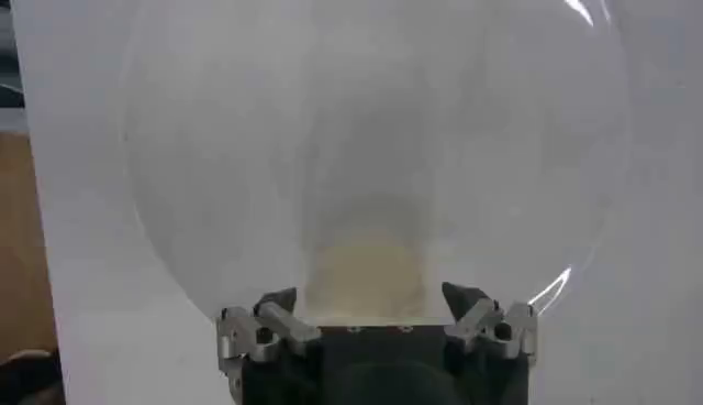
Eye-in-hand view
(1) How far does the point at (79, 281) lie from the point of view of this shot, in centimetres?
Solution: 23.7
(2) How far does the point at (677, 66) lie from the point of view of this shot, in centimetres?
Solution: 25.7
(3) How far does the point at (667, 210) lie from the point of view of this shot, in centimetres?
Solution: 27.5
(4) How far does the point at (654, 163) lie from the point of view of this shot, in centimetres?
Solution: 26.7
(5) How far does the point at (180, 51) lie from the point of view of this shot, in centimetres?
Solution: 20.8
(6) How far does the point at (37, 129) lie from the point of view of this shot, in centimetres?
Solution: 22.1
